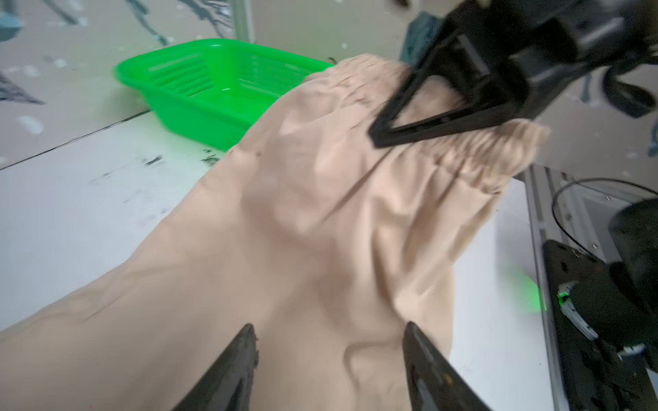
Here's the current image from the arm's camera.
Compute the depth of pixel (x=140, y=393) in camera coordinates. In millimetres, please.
180 millimetres
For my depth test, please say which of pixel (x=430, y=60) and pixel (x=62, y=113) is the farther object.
pixel (x=62, y=113)
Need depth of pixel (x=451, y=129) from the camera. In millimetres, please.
135 millimetres
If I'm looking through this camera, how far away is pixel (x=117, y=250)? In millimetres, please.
265 millimetres
